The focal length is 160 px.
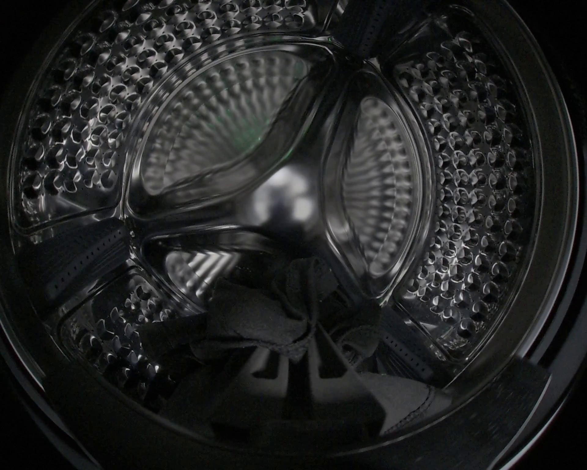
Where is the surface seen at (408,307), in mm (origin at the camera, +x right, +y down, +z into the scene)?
(176, 112, 195)

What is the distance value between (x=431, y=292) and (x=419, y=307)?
27mm

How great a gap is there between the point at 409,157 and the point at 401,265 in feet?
0.58

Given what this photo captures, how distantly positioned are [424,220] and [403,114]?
16.6 cm

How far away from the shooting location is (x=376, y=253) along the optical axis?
0.26 meters

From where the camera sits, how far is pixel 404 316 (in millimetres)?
188

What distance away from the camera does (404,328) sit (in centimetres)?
16.5

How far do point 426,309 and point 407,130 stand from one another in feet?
0.86

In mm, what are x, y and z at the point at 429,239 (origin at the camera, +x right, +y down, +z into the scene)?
(216, 8, 202)

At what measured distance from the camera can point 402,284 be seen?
22.7cm

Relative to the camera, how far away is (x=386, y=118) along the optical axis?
178 millimetres

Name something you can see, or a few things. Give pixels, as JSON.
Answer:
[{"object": "drum", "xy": [245, 135]}]

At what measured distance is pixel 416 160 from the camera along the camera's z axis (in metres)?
0.19

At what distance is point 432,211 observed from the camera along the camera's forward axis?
0.650ft

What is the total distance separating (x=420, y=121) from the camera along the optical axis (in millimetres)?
157
